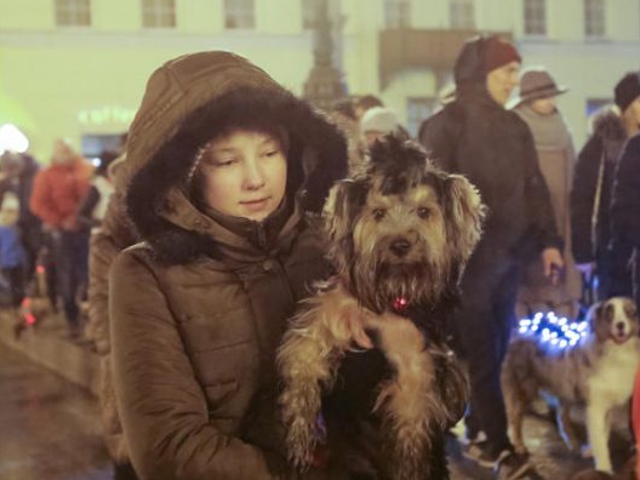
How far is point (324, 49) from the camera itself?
14.9 meters

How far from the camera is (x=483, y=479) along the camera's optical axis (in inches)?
250

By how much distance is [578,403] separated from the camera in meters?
6.29

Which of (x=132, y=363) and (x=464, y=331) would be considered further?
(x=464, y=331)

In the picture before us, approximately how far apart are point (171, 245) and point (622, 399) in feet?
13.1

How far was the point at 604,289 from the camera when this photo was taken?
689 cm

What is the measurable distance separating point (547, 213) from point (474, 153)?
0.57 meters

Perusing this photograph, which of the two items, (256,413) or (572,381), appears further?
(572,381)

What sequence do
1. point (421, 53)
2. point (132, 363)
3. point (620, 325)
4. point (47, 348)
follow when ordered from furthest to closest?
point (421, 53)
point (47, 348)
point (620, 325)
point (132, 363)

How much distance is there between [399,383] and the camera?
2.55m

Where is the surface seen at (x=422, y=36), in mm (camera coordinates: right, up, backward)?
(2899, 5743, -33403)

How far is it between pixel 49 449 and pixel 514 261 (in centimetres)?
449

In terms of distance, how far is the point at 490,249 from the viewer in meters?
6.27

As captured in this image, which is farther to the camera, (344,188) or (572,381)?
(572,381)

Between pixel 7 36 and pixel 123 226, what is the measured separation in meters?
27.0

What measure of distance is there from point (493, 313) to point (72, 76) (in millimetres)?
26246

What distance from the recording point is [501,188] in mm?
6296

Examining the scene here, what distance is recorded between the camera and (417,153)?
111 inches

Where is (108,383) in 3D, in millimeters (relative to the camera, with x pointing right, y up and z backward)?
(-878, -598, -4964)

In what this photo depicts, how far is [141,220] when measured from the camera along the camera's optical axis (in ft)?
8.77

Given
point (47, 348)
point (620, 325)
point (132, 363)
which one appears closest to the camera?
point (132, 363)

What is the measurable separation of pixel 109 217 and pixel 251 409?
2.75 meters

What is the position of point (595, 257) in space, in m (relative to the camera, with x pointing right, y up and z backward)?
(1.68, -0.11, -7.14)
